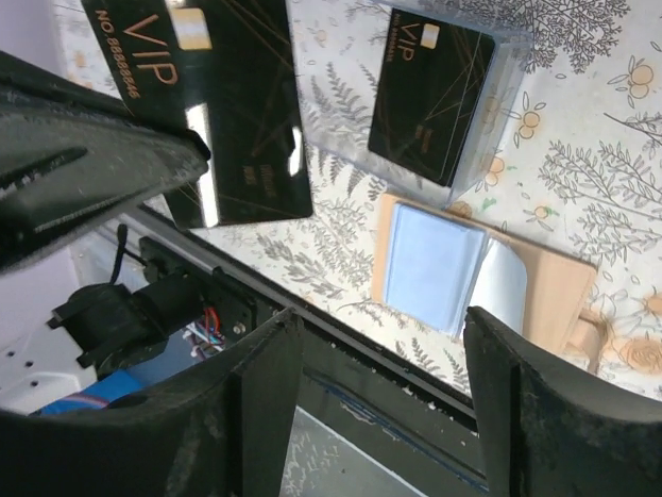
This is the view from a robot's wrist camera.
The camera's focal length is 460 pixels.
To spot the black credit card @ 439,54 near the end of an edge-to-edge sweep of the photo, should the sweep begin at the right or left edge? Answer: left
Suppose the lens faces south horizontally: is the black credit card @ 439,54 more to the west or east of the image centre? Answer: west
